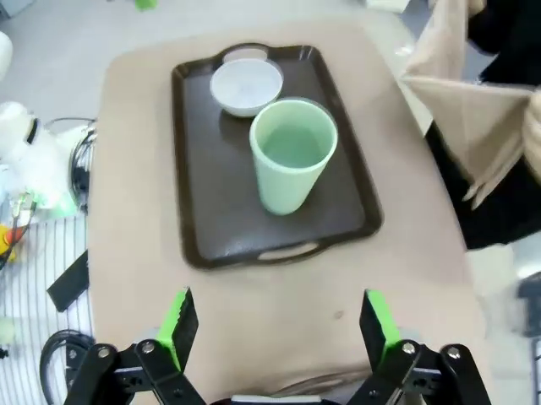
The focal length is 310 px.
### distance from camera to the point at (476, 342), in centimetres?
38.8 cm.

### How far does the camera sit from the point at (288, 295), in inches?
16.1 in.

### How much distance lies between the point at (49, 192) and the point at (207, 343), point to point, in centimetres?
48.9 cm.

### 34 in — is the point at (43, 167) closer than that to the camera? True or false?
True.

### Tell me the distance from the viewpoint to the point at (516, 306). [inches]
48.3 in.

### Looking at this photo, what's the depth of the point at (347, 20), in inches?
24.3 in.

